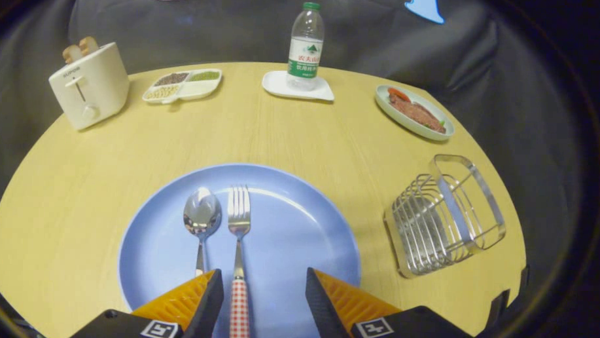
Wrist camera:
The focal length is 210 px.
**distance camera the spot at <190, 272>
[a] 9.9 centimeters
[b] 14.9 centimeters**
b

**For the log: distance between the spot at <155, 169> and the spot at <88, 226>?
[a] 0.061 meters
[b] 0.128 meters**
b

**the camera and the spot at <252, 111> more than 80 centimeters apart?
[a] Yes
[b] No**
b

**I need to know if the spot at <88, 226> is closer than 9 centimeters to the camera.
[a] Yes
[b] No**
b

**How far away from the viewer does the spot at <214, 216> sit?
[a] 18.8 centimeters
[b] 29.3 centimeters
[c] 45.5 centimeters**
a

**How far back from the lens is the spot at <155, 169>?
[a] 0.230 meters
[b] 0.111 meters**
a

